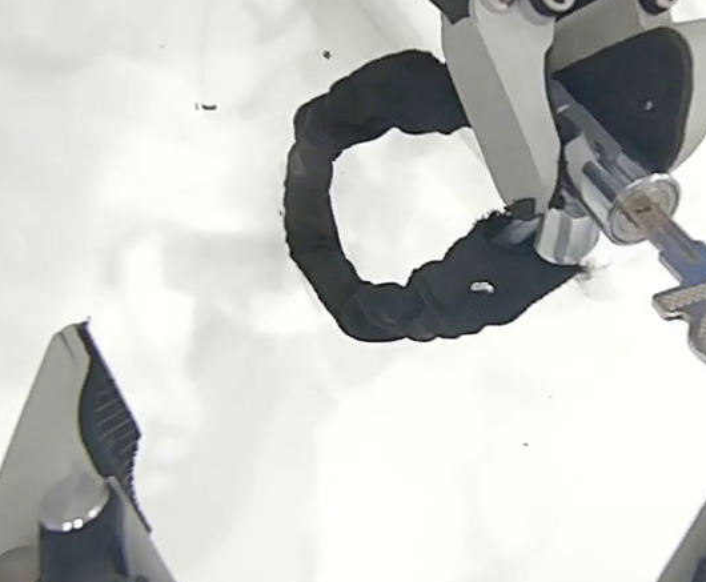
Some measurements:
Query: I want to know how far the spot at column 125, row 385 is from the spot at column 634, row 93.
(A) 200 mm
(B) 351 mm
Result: B
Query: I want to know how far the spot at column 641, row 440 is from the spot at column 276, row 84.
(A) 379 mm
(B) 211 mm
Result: A
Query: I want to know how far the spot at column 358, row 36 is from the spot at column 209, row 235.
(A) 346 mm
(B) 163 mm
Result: B
